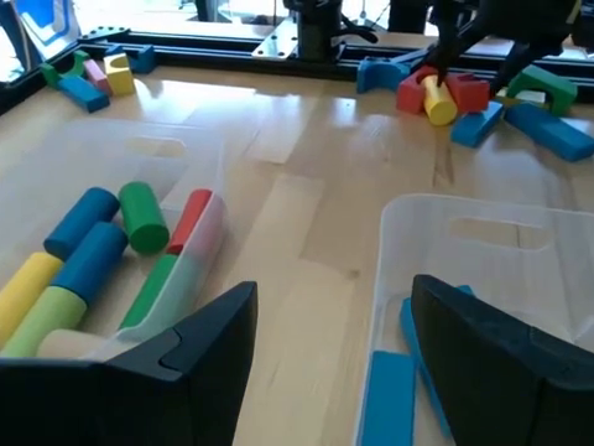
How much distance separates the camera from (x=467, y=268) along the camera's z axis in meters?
0.30

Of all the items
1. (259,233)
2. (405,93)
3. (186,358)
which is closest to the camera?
(186,358)

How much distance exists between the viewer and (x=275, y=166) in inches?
15.63

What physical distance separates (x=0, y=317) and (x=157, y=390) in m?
0.26

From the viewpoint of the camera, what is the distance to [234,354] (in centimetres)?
7.8

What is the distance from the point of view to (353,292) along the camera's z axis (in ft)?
0.94

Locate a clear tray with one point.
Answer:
(505, 236)

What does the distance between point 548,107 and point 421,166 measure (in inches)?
7.16

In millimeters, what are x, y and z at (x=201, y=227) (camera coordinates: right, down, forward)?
(-68, 3, 283)

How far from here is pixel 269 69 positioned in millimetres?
543

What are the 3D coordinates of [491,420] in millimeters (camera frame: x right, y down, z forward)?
(34, 35, 71)

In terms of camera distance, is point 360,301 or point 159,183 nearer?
point 360,301

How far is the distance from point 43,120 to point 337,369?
463mm

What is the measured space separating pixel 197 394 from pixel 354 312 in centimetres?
22.6

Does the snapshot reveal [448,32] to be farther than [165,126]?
No

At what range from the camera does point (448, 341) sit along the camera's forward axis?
0.09m

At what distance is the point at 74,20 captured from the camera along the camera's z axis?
270.4 centimetres

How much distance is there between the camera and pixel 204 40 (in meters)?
0.61
